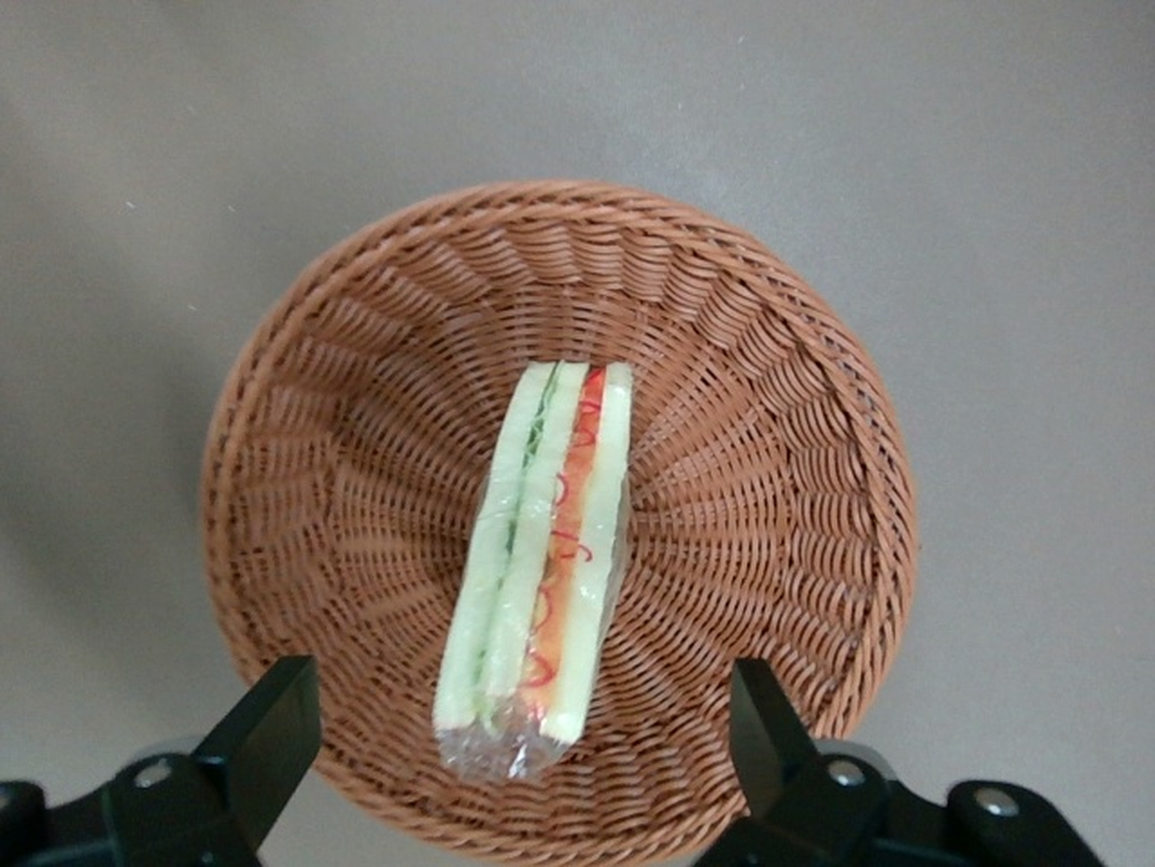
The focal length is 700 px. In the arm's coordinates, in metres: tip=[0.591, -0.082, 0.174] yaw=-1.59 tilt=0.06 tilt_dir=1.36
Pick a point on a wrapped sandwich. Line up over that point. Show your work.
Wrapped sandwich: pixel (536, 571)
Spot straight below the gripper: (558, 564)
Error right in the picture ≈ -0.007 m
Error up in the picture ≈ -0.002 m
Picture right, in the arm's axes = (cos(yaw), sin(yaw)) = (cos(-1.59), sin(-1.59)) = (-0.019, -1.000)
Picture up, in the arm's axes = (-sin(yaw), cos(yaw)) = (1.000, -0.019)
Move = error right × picture right + error up × picture up = -0.007 × (-0.019, -1.000) + (-0.002) × (1.000, -0.019) = (-0.002, 0.007) m
Target = tip + move = (0.591, -0.082) + (-0.002, 0.007) = (0.589, -0.075) m
Distance to move = √((-0.002)² + 0.007²) = 0.007 m
Lined up already (within 0.02 m)? 0.007 < 0.02, so yes
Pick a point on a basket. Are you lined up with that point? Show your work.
Basket: pixel (758, 360)
Spot straight below the gripper: (558, 564)
Error right in the picture ≈ 0.079 m
Error up in the picture ≈ 0.066 m
Picture right, in the arm's axes = (cos(yaw), sin(yaw)) = (cos(-1.59), sin(-1.59)) = (-0.019, -1.000)
Picture up, in the arm's axes = (-sin(yaw), cos(yaw)) = (1.000, -0.019)
Move = error right × picture right + error up × picture up = 0.079 × (-0.019, -1.000) + 0.066 × (1.000, -0.019) = (0.064, -0.080) m
Target = tip + move = (0.591, -0.082) + (0.064, -0.080) = (0.655, -0.162) m
Distance to move = √(0.064² + (-0.080)²) = 0.102 m
Lined up (within 0.02 m)? 0.102 ≥ 0.02, so no
